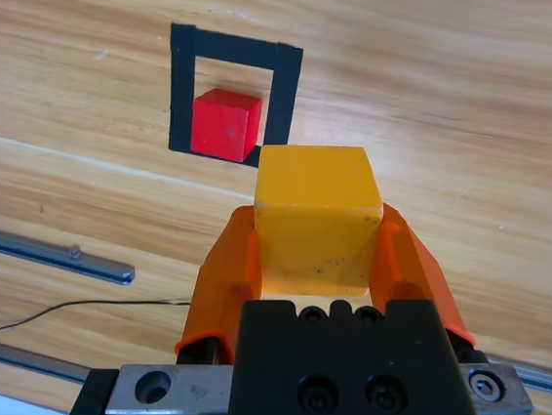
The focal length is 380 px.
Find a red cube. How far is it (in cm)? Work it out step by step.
Location: (226, 124)
Edge pixels: (218, 157), (231, 91)
Size in the image = √((231 − 218)² + (157 − 91)²) = 67 px
True size ≈ 5.2 cm
Depth = focal length × true size ÷ size in the image = 380 × 5.2 ÷ 67 = 29.5 cm
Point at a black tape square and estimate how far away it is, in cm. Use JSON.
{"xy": [283, 90], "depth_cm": 29.4}
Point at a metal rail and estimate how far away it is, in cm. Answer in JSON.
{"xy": [59, 255], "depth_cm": 39.6}
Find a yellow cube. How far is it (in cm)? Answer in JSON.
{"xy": [316, 218], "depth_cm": 12.4}
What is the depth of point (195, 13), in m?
0.279
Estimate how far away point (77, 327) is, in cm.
46.3
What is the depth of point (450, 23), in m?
0.255
